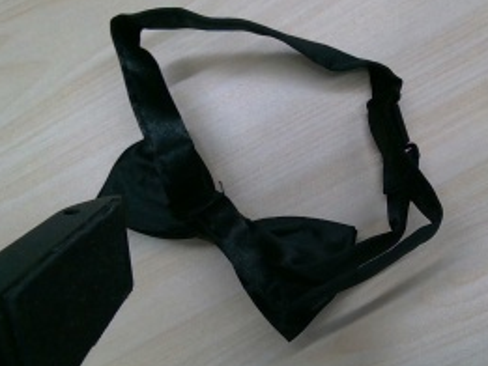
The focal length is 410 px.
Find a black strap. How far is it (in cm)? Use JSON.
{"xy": [300, 260], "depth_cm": 14.6}
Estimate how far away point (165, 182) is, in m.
0.140
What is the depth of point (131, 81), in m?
0.142
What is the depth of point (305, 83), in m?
0.174
